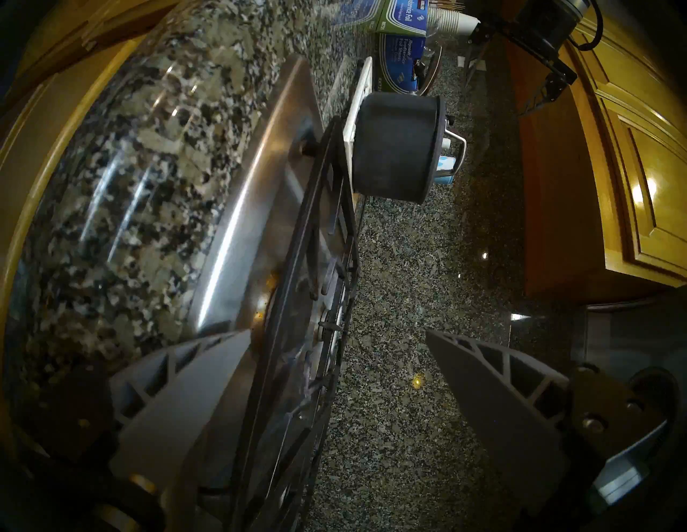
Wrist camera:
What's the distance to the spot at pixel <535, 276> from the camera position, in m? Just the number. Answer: 0.584
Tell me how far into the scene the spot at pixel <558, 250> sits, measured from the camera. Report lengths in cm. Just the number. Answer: 51.0
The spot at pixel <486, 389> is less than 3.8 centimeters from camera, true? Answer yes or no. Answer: No.
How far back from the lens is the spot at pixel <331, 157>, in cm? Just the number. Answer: 18.4
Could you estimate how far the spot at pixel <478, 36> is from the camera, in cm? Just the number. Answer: 27.8
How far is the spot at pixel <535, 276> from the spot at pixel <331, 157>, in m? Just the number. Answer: 0.636
